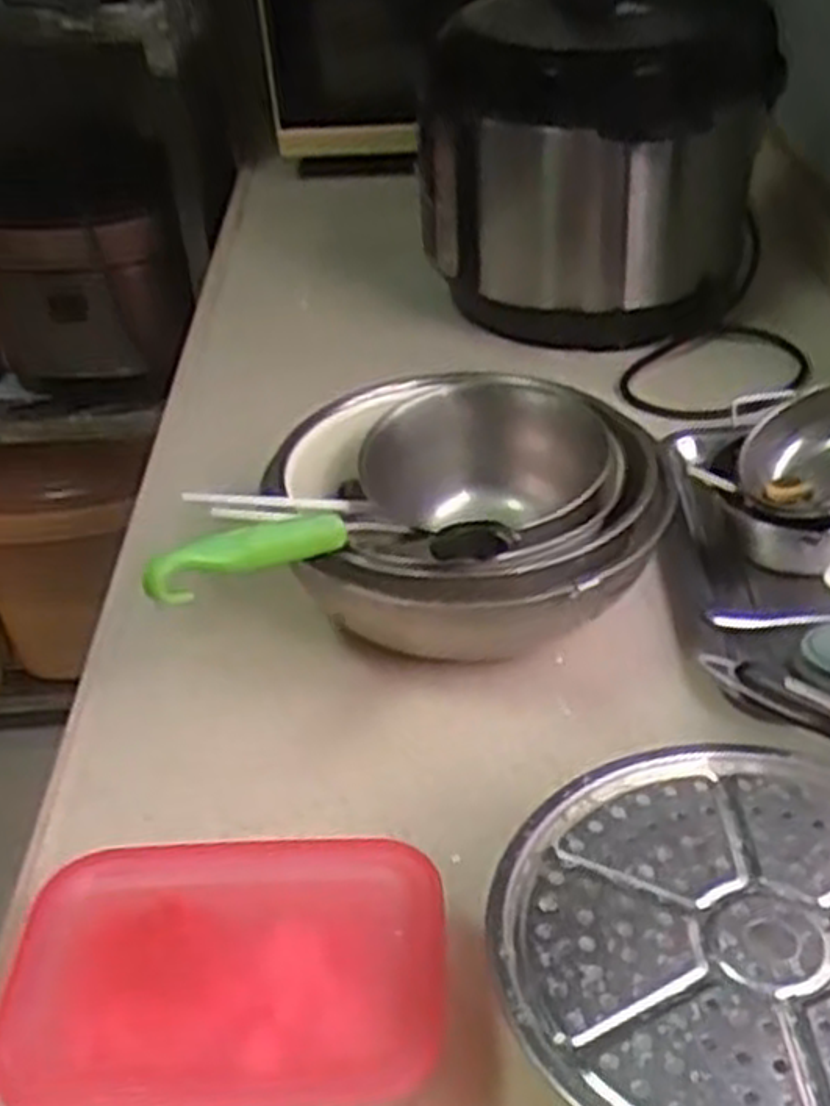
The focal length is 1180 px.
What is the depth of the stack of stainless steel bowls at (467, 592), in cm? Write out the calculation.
Edge pixels: (260, 487), (674, 487)
Physical size ≈ 25.0 cm
Size in pixels = 674 - 260 = 414 px
Distance = focal length * physical size / size in pixels = 1180 * 25.0 / 414 = 71.3 cm
